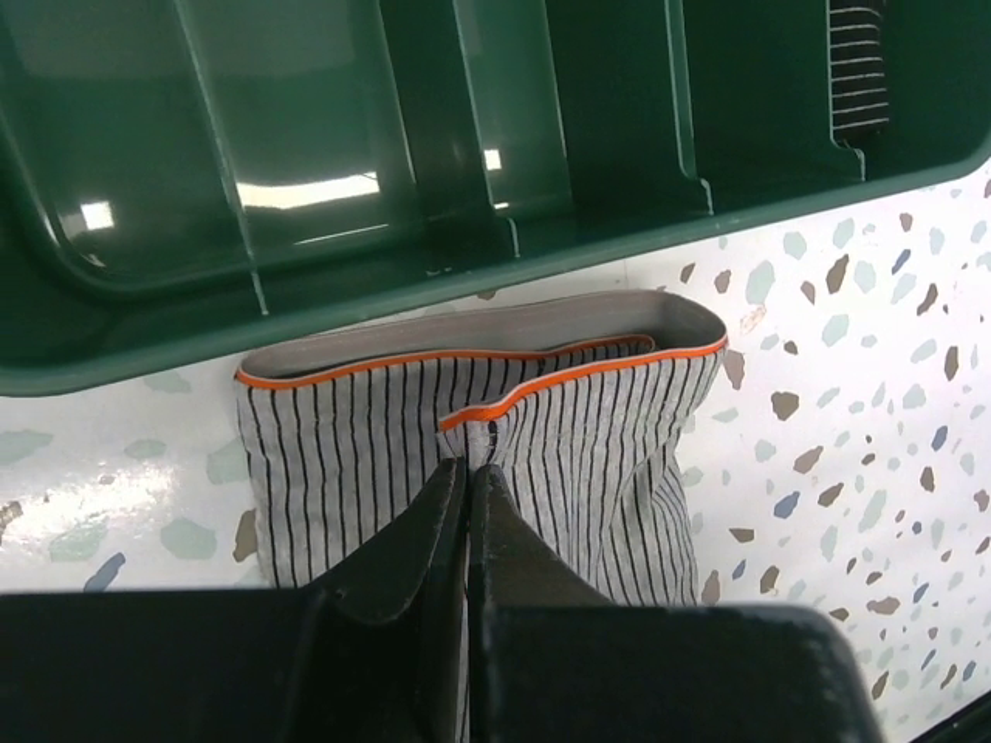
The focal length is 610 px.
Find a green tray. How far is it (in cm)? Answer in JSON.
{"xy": [239, 174], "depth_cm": 18.8}
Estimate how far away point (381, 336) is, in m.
0.215
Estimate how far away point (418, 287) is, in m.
0.133
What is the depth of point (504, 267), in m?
0.140
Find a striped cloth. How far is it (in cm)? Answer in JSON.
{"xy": [352, 414], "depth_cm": 21.2}
